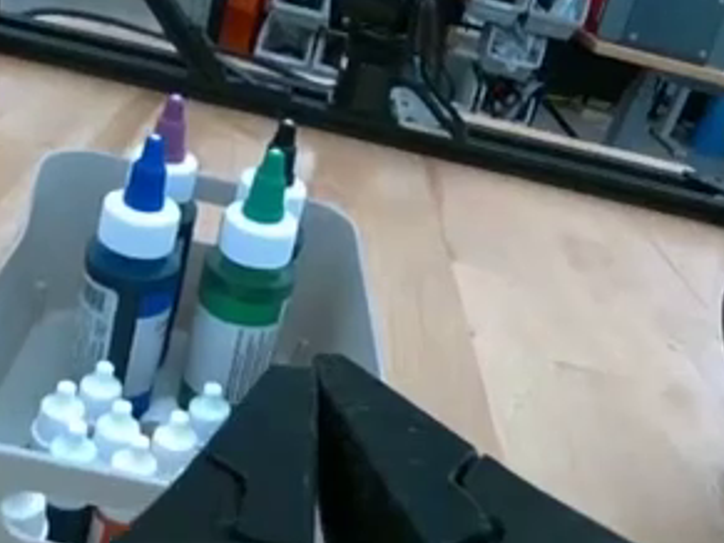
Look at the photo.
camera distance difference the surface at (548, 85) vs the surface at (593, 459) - 212 cm
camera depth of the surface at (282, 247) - 29 cm
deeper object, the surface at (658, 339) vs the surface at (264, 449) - the surface at (658, 339)
